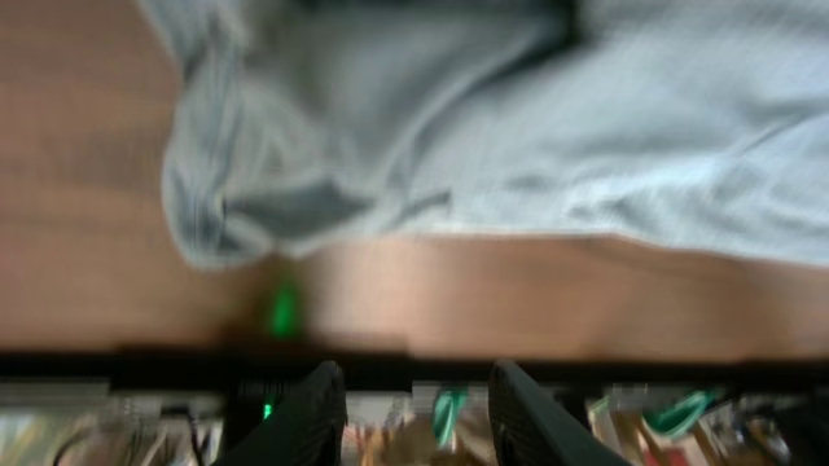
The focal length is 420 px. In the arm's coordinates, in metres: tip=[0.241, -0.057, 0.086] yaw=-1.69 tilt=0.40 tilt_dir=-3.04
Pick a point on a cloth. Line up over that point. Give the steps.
Cloth: pixel (435, 117)
Spot straight below the gripper: (393, 125)
Gap right in the picture ~ 0.016 m
Gap up in the picture ~ 0.003 m
Picture right, in the arm's axes = (cos(yaw), sin(yaw)) = (cos(-1.69), sin(-1.69)) = (-0.119, -0.993)
Picture up, in the arm's axes = (-sin(yaw), cos(yaw)) = (0.993, -0.119)
Move = gap right * picture right + gap up * picture up = 0.016 * (-0.119, -0.993) + 0.003 * (0.993, -0.119) = (0.001, -0.016) m
New position = tip + move = (0.241, -0.057) + (0.001, -0.016) = (0.242, -0.073) m
Length of the move = sqrt(0.001**2 + (-0.016)**2) = 0.016 m
Already lined up (within 0.02 m)? 0.016 < 0.02, so yes
